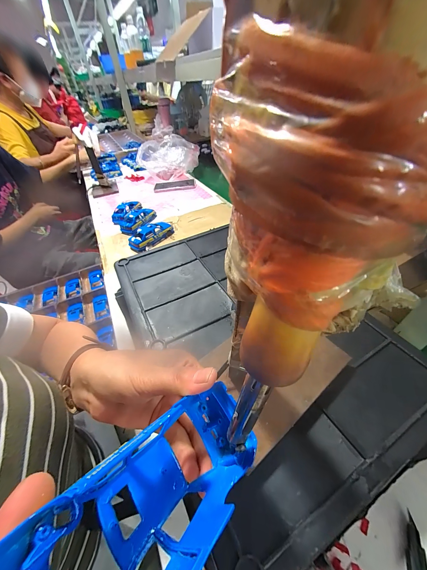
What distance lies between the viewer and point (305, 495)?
16.7 centimetres

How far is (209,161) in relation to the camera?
1126mm

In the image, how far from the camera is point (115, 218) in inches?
26.95

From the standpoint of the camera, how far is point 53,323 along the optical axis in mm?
325

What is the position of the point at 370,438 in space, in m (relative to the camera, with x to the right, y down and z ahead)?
(0.138, 0.135, 0.188)

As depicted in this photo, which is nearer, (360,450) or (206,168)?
(360,450)

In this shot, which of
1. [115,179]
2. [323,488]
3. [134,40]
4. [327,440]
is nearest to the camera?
[323,488]

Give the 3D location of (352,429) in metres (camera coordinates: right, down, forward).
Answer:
(0.127, 0.131, 0.194)

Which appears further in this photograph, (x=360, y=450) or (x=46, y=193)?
(x=46, y=193)

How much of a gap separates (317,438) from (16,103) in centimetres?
185.3

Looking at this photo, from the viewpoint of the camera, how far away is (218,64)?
56.1cm

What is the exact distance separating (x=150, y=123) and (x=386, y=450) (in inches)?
78.43

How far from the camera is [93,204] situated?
84.6cm

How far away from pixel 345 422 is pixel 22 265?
114.5 cm

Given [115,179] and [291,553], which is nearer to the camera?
[291,553]

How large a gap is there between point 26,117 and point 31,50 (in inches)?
34.79

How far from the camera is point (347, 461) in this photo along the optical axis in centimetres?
17.7

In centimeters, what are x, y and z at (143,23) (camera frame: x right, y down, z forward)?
(-42.7, -158.8, 129.7)

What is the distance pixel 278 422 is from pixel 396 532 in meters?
0.165

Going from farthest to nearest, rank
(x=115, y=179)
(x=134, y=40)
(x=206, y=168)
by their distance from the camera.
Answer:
(x=134, y=40) > (x=206, y=168) > (x=115, y=179)

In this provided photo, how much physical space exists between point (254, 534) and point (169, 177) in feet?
3.387

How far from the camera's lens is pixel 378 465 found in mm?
174

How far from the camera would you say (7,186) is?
0.841 metres
